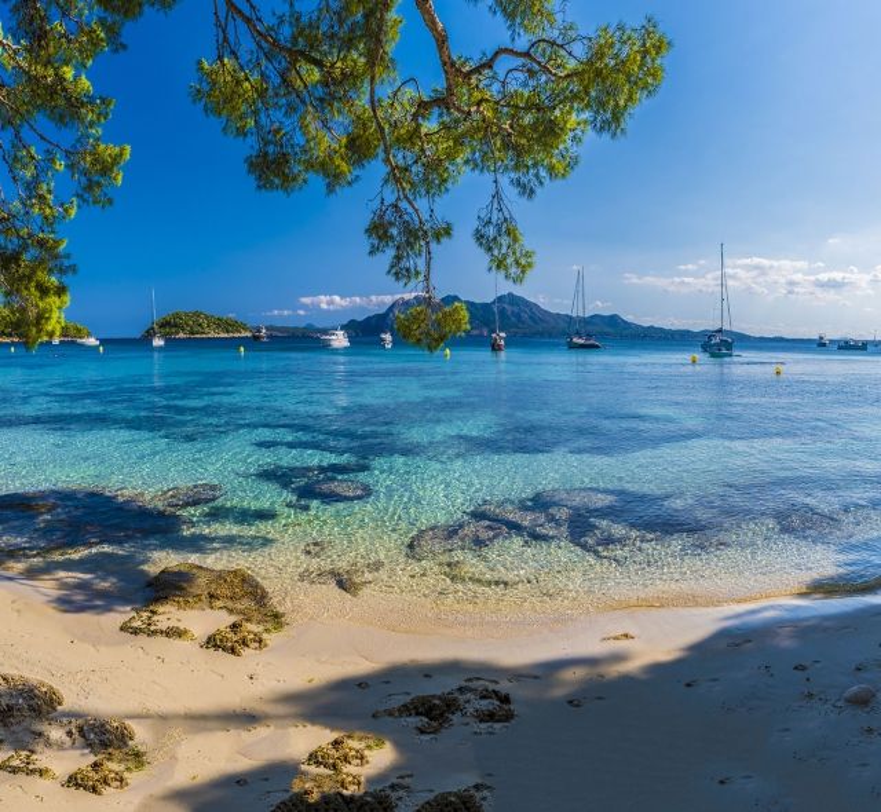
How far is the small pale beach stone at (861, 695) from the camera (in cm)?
450.0
